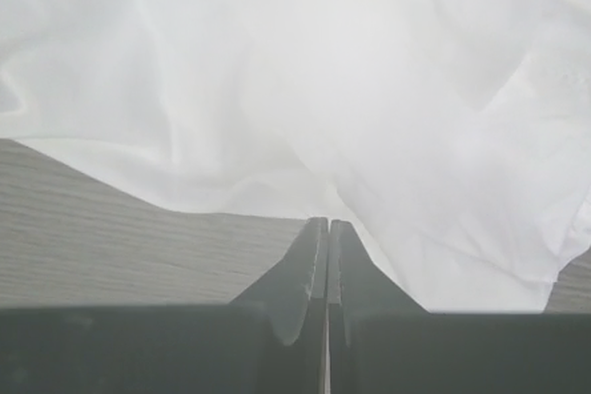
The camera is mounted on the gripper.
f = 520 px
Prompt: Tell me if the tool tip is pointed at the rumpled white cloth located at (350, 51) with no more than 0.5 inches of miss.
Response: no

